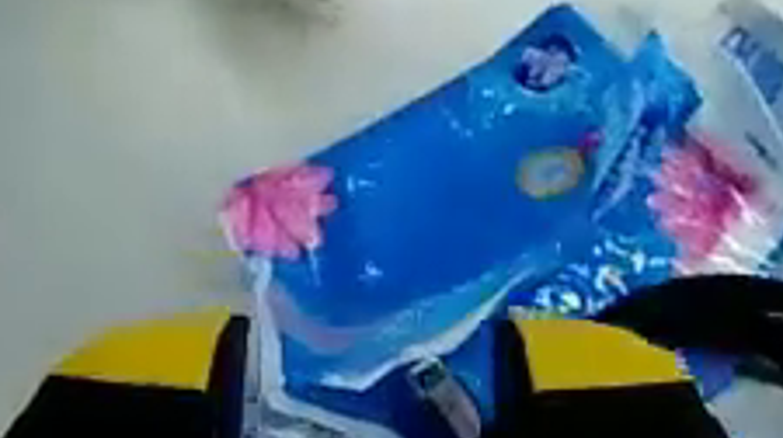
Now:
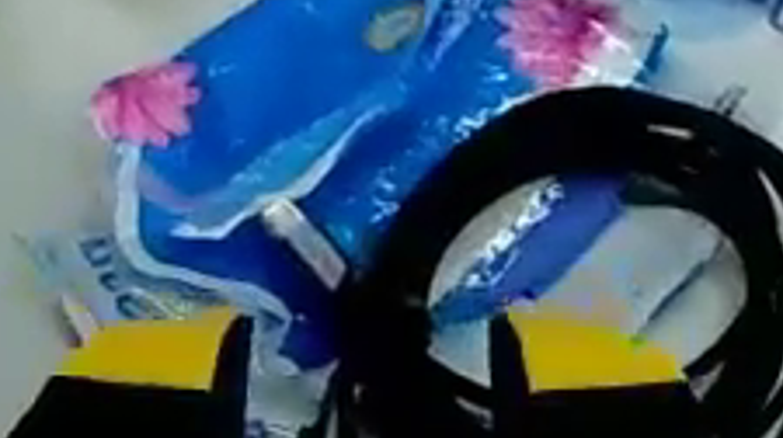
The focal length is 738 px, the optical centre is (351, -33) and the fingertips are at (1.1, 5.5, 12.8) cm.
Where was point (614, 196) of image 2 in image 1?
[730, 369]
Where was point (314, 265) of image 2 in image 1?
[455, 426]
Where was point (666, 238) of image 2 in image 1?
[768, 414]
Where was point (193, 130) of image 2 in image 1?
[323, 243]
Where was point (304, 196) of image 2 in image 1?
[450, 352]
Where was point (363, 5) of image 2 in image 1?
[517, 139]
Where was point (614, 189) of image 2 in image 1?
[731, 364]
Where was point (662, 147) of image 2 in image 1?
[774, 328]
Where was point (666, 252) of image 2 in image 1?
[766, 428]
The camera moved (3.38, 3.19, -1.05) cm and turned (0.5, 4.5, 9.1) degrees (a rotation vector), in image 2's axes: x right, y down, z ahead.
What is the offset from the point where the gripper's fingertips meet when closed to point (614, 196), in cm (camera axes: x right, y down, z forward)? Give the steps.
Same point in image 1: (730, 369)
Lens distortion: too large to triangulate
Estimated depth ~ 16.2 cm
Right of the camera ~ 6.3 cm
Down from the camera ~ 5.5 cm
From the fingertips = (right, down, depth) - fingertips = (6.3, 5.5, 16.2) - (1.1, 5.5, 12.8) = (5.2, 0.0, 3.4) cm
Between the fingers? no
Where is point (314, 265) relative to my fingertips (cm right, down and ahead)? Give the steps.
Same point in image 1: (455, 426)
Lens distortion: too large to triangulate
Estimated depth ~ 14.9 cm
Right of the camera ~ -0.8 cm
Down from the camera ~ 6.4 cm
From the fingertips = (right, down, depth) - fingertips = (-0.8, 6.4, 14.9) - (1.1, 5.5, 12.8) = (-1.9, 0.9, 2.1) cm
Between the fingers? no
